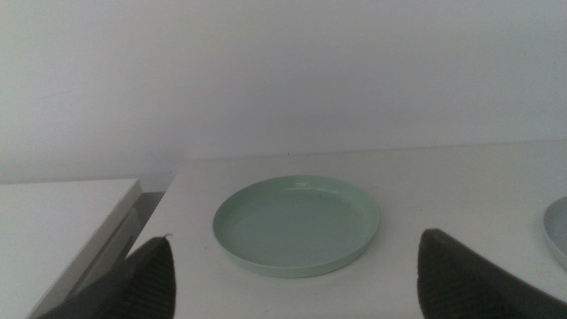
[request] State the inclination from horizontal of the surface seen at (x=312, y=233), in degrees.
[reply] 1°.
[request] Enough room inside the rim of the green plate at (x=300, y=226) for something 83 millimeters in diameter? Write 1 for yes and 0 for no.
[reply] 1
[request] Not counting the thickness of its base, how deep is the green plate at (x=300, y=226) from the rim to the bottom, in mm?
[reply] 15 millimeters.
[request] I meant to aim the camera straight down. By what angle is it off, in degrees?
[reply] 66°.
